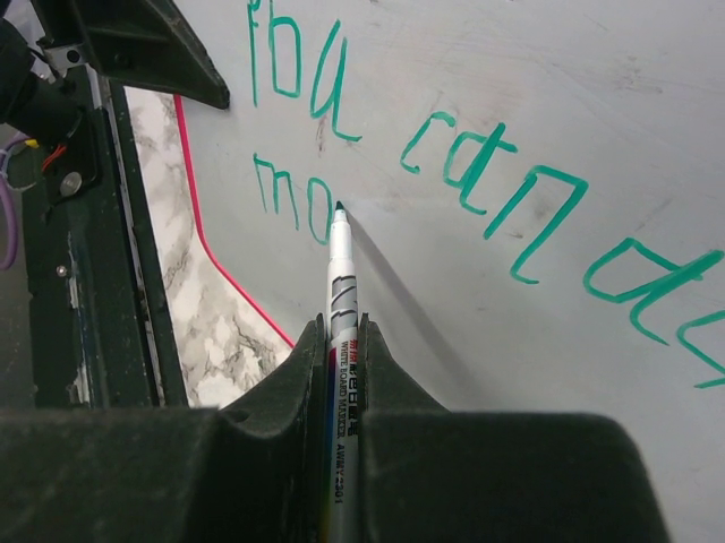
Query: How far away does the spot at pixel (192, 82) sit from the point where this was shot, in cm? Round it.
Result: 20 cm
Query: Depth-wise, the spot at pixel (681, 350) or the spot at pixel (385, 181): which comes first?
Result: the spot at pixel (681, 350)
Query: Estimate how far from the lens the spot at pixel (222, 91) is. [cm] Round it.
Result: 20 cm
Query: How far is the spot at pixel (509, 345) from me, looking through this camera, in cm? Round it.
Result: 16 cm
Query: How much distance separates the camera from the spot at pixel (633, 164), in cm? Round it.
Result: 10 cm
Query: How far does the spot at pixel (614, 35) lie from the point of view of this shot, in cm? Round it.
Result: 9 cm
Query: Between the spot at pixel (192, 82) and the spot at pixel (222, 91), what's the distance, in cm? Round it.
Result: 2 cm
